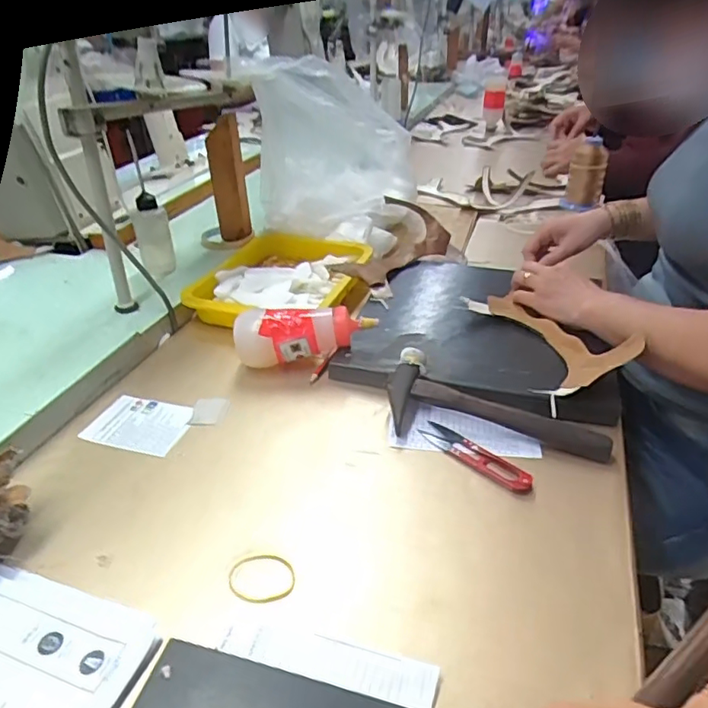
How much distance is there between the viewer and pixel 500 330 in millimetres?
660

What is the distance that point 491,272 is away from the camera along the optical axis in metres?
0.825

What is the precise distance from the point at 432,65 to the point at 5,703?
7.734 ft

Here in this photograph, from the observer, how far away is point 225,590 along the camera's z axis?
1.359 feet

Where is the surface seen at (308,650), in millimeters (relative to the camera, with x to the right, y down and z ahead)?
(-29, 192, 371)

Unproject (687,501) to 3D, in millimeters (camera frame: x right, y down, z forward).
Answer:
(369, 163, 633)

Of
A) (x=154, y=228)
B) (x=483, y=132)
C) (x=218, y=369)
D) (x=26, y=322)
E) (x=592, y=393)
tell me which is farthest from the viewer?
(x=483, y=132)

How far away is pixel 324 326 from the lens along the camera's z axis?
25.14 inches

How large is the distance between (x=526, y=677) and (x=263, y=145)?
30.68 inches

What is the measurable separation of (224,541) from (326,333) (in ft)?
0.867

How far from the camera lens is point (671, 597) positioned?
99.5cm

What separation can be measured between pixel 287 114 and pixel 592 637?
0.742 m

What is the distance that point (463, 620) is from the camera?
395 millimetres

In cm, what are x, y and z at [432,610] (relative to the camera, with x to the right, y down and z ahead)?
(5.5, 18.0, 40.0)

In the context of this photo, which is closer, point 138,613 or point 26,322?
point 138,613

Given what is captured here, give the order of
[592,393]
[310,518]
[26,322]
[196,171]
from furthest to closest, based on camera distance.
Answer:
1. [196,171]
2. [26,322]
3. [592,393]
4. [310,518]

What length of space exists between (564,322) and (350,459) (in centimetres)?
31.3

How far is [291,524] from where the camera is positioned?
472 mm

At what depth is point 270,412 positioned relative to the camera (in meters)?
0.596

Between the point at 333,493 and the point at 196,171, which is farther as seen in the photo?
the point at 196,171

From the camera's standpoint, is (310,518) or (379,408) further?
(379,408)

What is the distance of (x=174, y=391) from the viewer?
61.9 cm

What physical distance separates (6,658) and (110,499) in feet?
0.479
